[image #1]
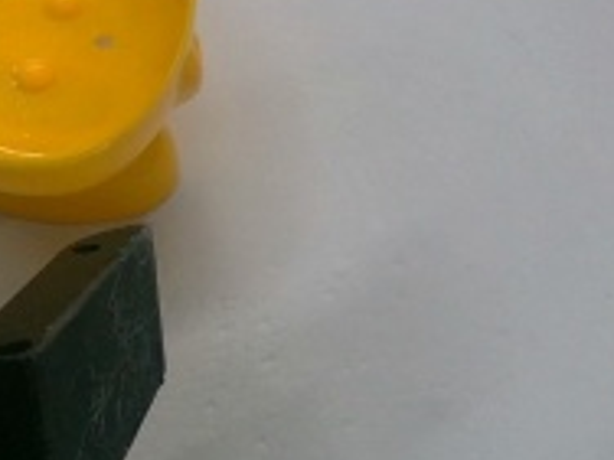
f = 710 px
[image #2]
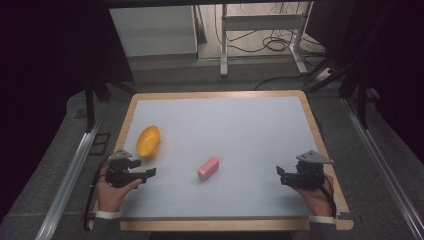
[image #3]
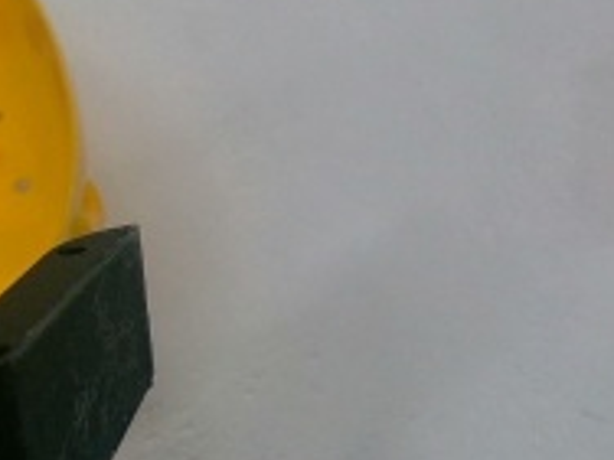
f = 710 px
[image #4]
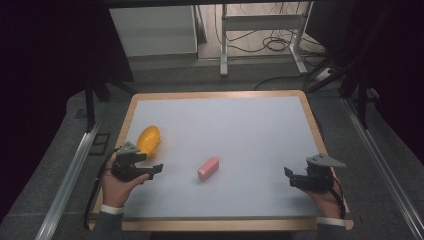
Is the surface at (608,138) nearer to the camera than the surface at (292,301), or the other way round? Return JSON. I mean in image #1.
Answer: {"result": "surface at (292,301)"}
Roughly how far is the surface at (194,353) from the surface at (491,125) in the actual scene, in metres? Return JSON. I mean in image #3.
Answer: {"result_m": 0.123}
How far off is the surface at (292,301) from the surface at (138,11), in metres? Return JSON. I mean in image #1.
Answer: {"result_m": 0.075}
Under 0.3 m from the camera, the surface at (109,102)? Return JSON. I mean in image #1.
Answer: {"result": true}
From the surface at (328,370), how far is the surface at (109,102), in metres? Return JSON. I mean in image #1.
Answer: {"result_m": 0.076}
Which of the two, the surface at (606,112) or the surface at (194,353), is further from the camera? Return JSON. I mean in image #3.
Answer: {"result": "surface at (606,112)"}
